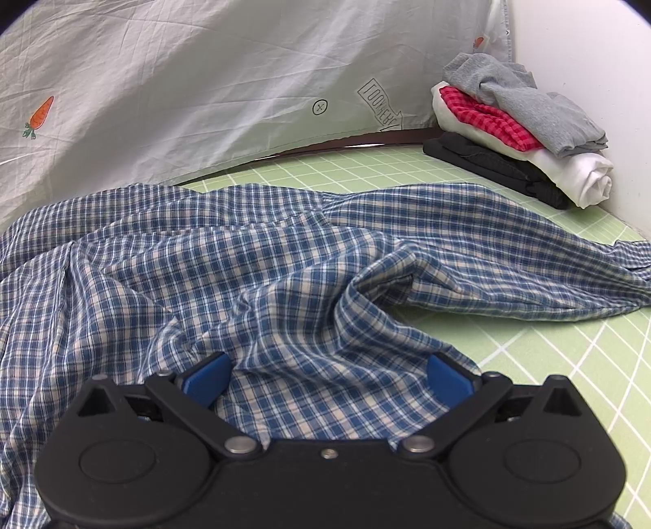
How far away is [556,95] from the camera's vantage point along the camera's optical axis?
1.195 feet

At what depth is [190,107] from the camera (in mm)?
336

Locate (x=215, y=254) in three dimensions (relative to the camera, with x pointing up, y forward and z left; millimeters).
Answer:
(16, 167, 68)

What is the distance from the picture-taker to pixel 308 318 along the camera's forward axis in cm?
14.4

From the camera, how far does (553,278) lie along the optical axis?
7.39 inches

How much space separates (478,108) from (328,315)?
447 mm

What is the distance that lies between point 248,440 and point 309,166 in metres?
0.419

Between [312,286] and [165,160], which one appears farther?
[165,160]

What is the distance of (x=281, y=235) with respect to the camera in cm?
17.5

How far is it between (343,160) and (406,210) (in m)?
0.277

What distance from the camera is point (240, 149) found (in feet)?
1.282

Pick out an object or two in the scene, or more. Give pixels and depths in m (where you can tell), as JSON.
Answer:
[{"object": "shirt", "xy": [285, 264]}, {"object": "mat", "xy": [549, 349], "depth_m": 0.157}]

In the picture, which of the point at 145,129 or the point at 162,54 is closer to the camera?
the point at 162,54

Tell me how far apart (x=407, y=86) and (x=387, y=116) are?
0.228 ft

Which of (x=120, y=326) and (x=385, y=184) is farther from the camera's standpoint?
(x=385, y=184)

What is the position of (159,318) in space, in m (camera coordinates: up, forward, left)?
(-0.020, 0.149, 0.097)

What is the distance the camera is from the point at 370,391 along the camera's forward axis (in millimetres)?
129

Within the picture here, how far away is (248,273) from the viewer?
6.70 inches
